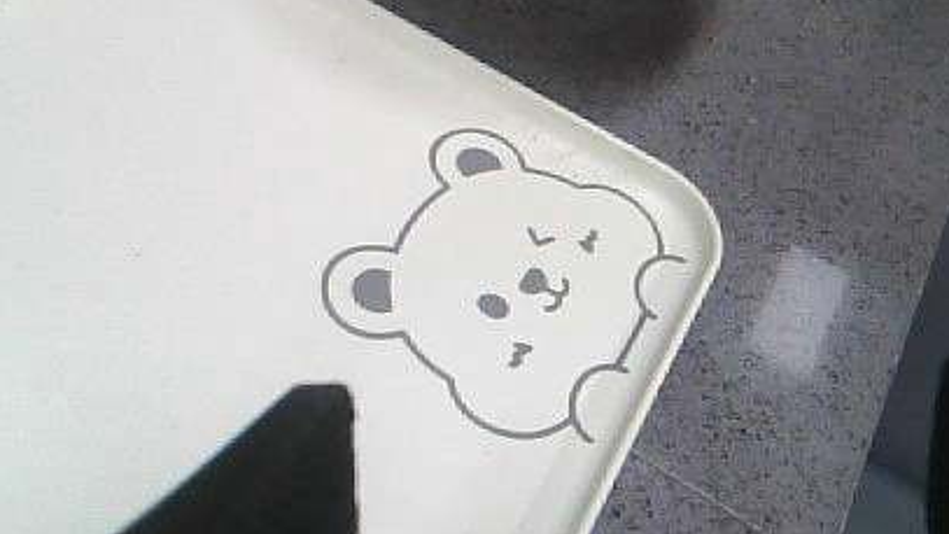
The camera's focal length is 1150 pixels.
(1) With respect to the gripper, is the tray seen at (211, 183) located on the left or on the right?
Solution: Left
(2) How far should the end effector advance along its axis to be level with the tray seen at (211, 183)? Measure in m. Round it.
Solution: About 0.24 m
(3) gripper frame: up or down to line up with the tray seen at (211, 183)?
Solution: Down
